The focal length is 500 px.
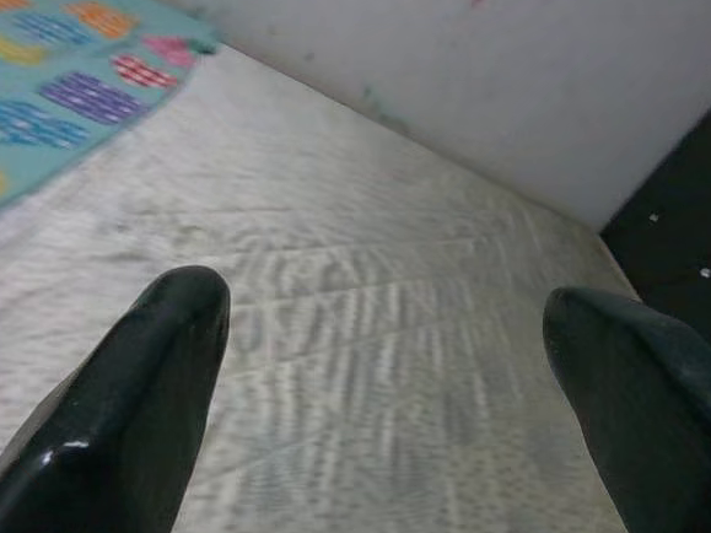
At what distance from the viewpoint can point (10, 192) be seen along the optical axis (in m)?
0.597

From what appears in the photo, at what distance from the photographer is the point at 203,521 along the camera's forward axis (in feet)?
1.365

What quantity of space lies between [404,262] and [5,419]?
626mm

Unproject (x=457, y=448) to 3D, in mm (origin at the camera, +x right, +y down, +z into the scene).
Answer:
(125, 223, 606)

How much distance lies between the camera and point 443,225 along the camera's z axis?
1.089 metres

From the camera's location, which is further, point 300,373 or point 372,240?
point 372,240

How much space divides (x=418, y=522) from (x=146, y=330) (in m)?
0.507

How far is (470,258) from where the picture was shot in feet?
3.351

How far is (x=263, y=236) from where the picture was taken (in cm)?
76.0

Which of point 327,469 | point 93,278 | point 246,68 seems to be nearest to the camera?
point 327,469

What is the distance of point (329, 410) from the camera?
562 millimetres

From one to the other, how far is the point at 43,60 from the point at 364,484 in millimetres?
863

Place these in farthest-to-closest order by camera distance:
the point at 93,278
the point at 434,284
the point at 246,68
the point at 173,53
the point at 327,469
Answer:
the point at 246,68, the point at 173,53, the point at 434,284, the point at 93,278, the point at 327,469

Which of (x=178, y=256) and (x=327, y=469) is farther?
(x=178, y=256)

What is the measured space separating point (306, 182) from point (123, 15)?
0.630 m

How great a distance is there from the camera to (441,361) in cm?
72.3

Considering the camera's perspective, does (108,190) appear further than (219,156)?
No

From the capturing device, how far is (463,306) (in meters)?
0.869

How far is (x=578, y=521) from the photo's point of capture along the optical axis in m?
0.608

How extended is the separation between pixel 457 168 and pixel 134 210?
0.979 meters

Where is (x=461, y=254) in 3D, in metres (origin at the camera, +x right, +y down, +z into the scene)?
(0.216, -0.024, 1.015)

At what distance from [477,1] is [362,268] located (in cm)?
87.2

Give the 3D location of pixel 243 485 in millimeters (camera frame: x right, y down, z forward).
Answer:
(-102, 200, 455)
